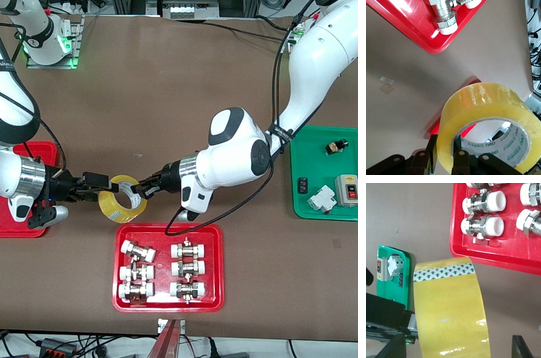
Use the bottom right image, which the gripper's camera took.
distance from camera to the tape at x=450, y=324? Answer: 14.6 cm
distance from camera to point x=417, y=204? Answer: 67.5 cm
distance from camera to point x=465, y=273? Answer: 16.5 cm
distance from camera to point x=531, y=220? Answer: 32.2 cm
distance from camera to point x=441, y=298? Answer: 15.4 cm
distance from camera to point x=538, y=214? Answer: 32.1 cm
